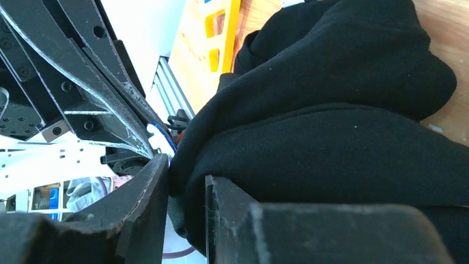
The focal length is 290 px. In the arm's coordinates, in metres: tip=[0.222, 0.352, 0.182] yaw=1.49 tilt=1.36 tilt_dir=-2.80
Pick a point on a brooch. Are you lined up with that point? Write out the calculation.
Brooch: pixel (162, 134)
Spot straight below the gripper: (385, 169)
Offset right in the picture ≈ -0.003 m
Offset up in the picture ≈ 0.014 m
Picture right, in the arm's axes = (cos(yaw), sin(yaw)) = (cos(1.49), sin(1.49)) = (0.081, 0.997)
Picture up, in the arm's axes = (-sin(yaw), cos(yaw)) = (-0.997, 0.081)
Move = offset right · picture right + offset up · picture up = -0.003 · (0.081, 0.997) + 0.014 · (-0.997, 0.081) = (-0.014, -0.002) m
New position = tip + move = (0.222, 0.352) + (-0.014, -0.002) = (0.208, 0.350) m
Distance to move = √((-0.014)² + (-0.002)²) = 0.014 m
Lined up (within 0.02 m)? 0.014 < 0.02, so yes
